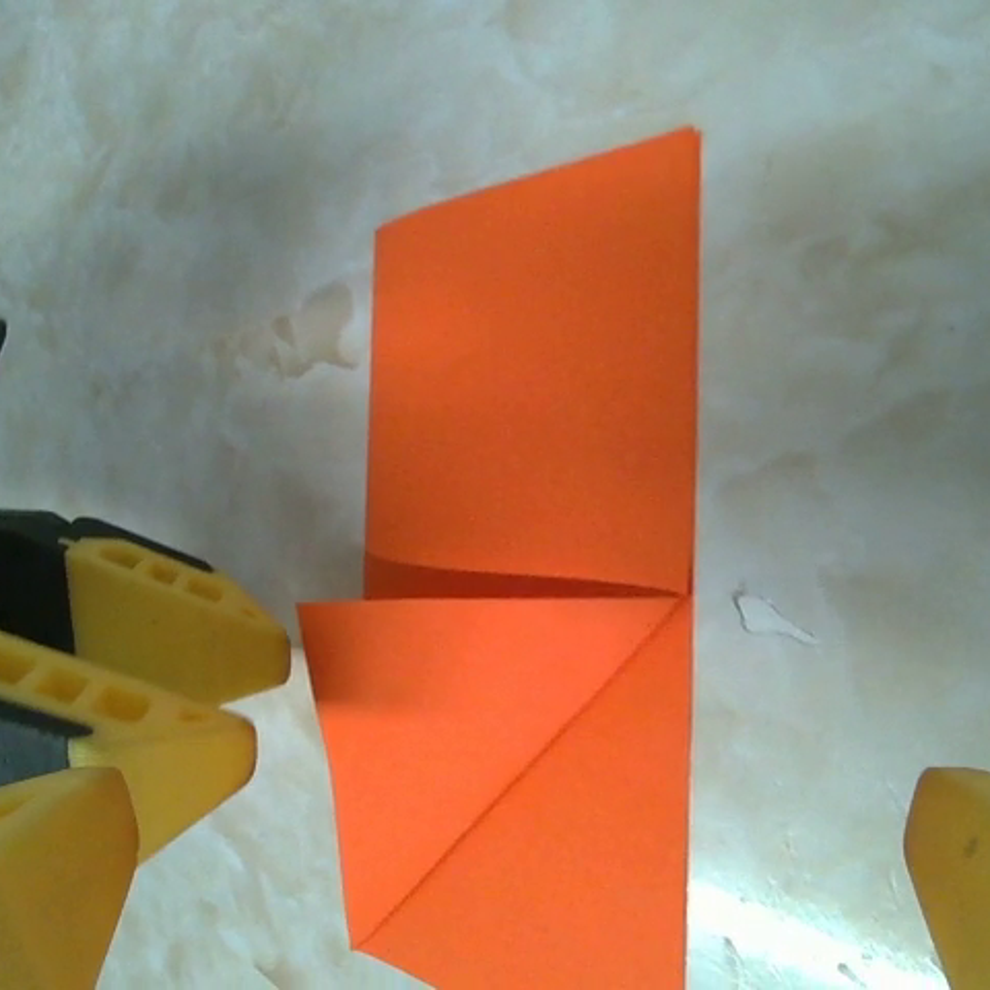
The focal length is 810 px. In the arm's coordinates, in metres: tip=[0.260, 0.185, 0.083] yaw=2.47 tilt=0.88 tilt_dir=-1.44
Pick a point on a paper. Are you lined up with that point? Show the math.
Paper: pixel (502, 691)
Where the gripper would land, going straight down: (778, 732)
Offset right in the picture ~ -0.065 m
Offset up in the picture ~ 0.003 m
Picture right, in the arm's axes = (cos(yaw), sin(yaw)) = (cos(2.47), sin(2.47)) = (-0.783, 0.622)
Picture up, in the arm's axes = (-sin(yaw), cos(yaw)) = (-0.622, -0.783)
Move = offset right * picture right + offset up * picture up = -0.065 * (-0.783, 0.622) + 0.003 * (-0.622, -0.783) = (0.049, -0.043) m
Goal = tip + move = (0.260, 0.185) + (0.049, -0.043) = (0.309, 0.142) m
Length of the move = sqrt(0.049**2 + (-0.043)**2) = 0.065 m
Lined up (within 0.02 m)? 0.065 >= 0.02, so no
